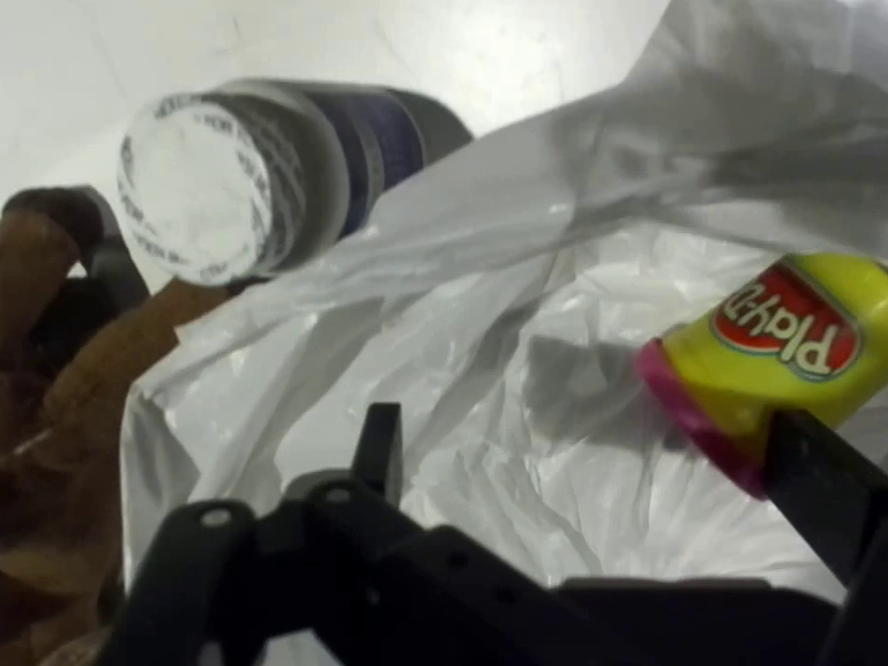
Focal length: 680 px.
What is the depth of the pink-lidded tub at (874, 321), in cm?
15.1
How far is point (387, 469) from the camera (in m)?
0.127
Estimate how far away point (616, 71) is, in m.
0.189
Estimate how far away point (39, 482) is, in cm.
21.0
